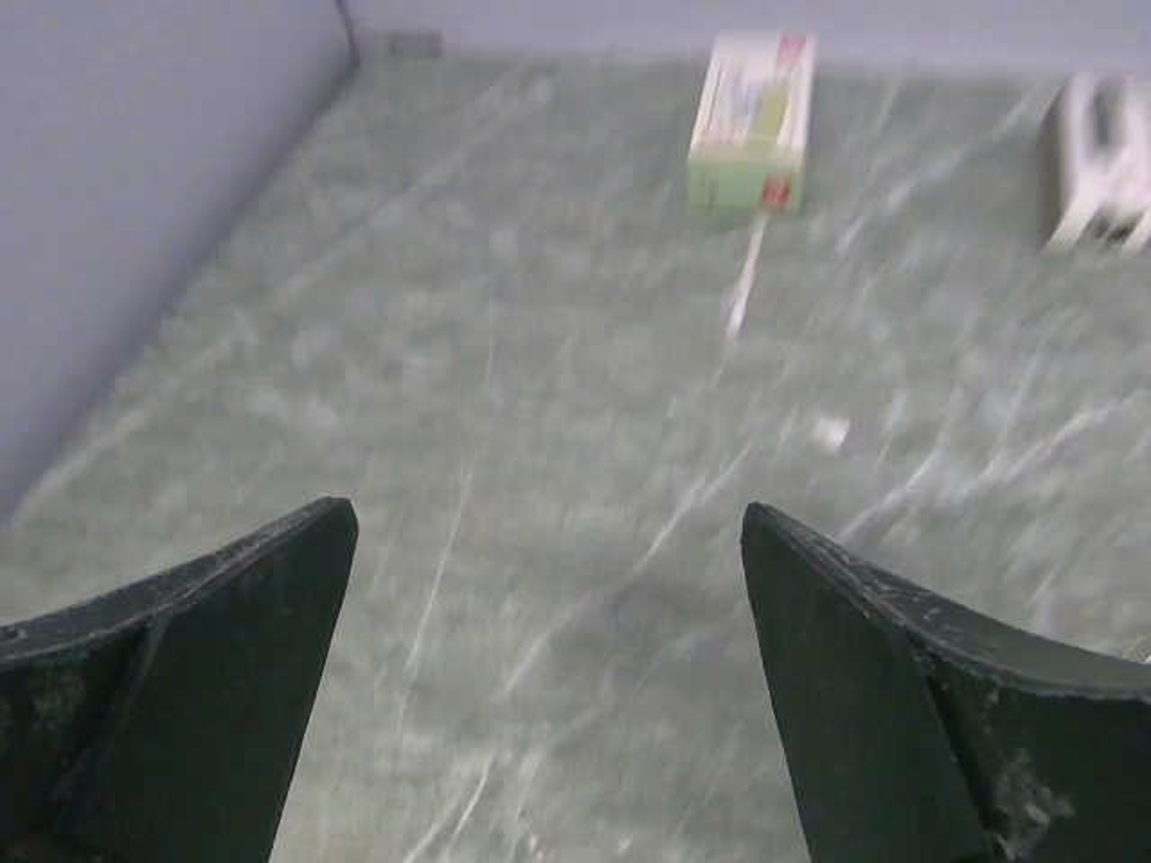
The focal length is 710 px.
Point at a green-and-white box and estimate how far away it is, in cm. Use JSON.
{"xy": [749, 139], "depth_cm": 33.0}
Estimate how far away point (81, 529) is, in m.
0.285
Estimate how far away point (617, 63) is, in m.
0.449
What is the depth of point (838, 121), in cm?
39.3
